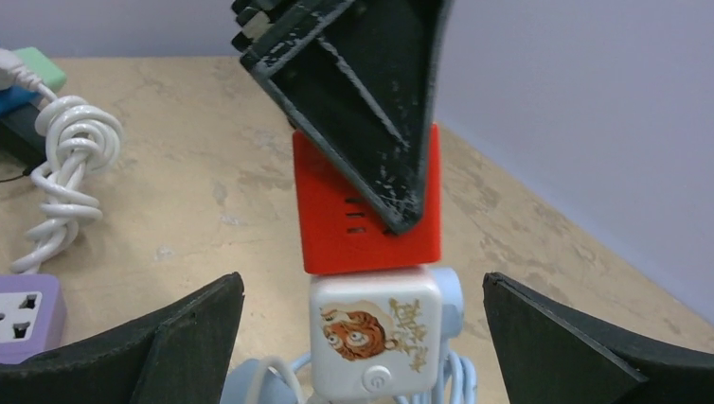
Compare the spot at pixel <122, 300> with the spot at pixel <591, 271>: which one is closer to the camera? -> The spot at pixel <122, 300> is closer to the camera.
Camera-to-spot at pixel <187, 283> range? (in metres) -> Estimated at 0.326 m.
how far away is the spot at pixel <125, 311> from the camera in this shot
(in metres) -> Looks like 0.292 m.
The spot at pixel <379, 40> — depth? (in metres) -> Close to 0.133 m.
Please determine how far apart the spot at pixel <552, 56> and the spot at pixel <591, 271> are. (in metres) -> Estimated: 0.321 m.
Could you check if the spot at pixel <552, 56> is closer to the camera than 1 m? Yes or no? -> yes
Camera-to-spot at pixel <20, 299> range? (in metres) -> Roughly 0.248 m.
